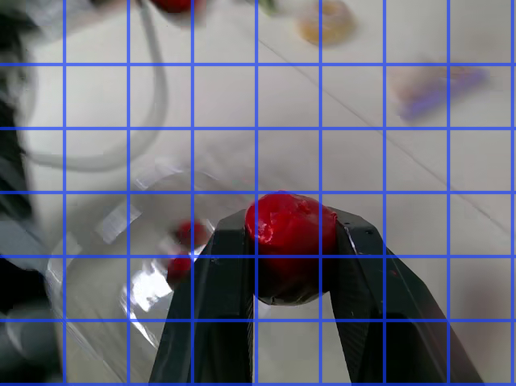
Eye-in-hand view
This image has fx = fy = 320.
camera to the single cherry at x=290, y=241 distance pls Around 7.3 centimetres.
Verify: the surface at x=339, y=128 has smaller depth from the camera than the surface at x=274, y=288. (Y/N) N.
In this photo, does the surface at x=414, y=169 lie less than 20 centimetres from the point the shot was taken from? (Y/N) N.
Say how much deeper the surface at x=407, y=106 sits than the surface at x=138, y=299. Around 8.9 centimetres.
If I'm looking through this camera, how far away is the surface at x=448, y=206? Around 29.9 centimetres.
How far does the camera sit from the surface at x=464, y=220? Around 28.8 centimetres.
